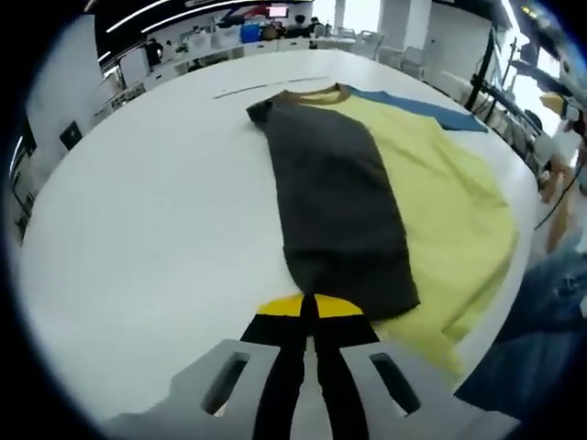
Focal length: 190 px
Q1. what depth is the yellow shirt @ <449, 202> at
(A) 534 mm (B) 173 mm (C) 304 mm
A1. (B) 173 mm

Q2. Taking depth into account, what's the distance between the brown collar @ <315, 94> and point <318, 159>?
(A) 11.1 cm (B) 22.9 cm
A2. (B) 22.9 cm

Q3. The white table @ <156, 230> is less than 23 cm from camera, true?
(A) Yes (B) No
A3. (A) Yes

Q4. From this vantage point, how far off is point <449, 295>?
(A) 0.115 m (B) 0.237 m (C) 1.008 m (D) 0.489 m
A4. (A) 0.115 m

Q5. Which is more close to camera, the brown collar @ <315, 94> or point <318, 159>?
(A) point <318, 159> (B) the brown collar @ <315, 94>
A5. (A) point <318, 159>

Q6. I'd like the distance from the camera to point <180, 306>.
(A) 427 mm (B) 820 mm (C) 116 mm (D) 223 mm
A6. (C) 116 mm

